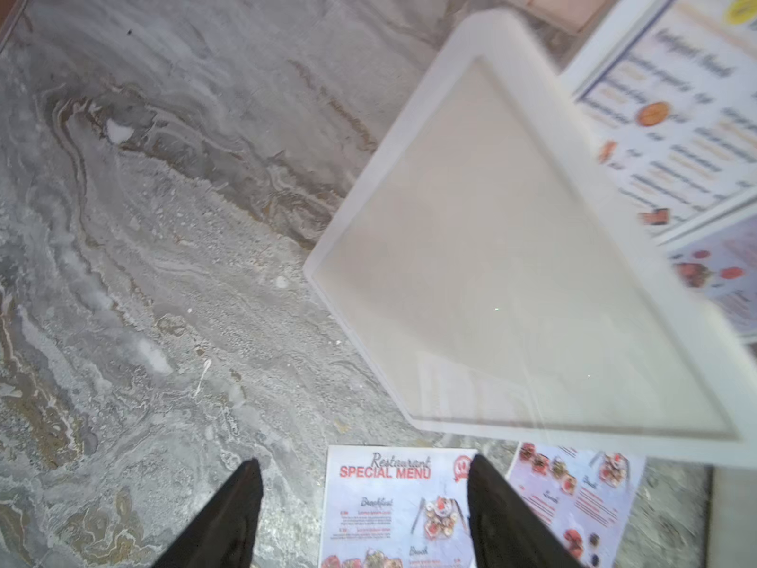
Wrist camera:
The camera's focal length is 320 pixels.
### Which direction, left or right, aligns the end effector with the menus at (577, 488)?
Right

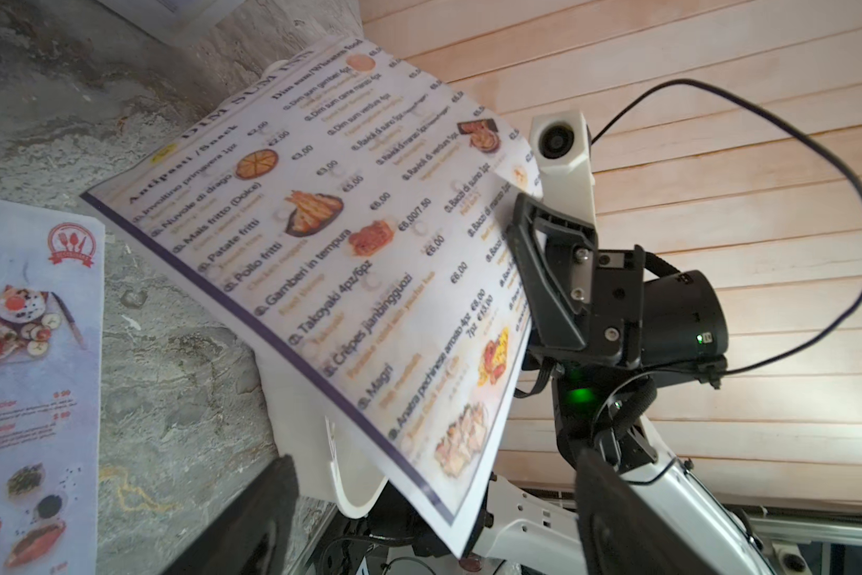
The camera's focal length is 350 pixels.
### Which direction, left or right, aligns the end effector with the top DIM SUM INN menu at (323, 208)?
Left

